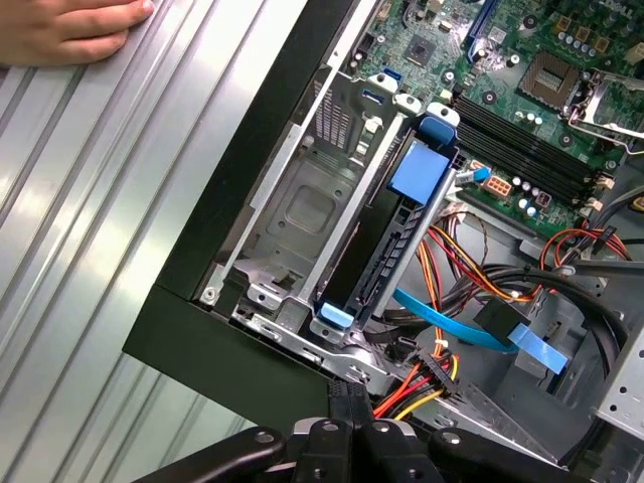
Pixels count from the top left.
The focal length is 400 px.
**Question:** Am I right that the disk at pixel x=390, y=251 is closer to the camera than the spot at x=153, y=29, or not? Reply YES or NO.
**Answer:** YES.

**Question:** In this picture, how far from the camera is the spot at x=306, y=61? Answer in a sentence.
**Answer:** The spot at x=306, y=61 has a depth from the camera of 185 millimeters.

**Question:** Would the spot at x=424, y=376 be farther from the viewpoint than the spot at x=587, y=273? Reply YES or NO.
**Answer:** NO.

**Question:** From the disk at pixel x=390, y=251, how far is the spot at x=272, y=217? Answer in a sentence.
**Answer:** Measured point to point, the disk at pixel x=390, y=251 and the spot at x=272, y=217 are 173 millimeters apart.

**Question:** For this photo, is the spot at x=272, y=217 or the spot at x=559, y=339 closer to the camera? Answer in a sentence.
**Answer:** Between the spot at x=272, y=217 and the spot at x=559, y=339, the one more in the foreground is the spot at x=559, y=339.

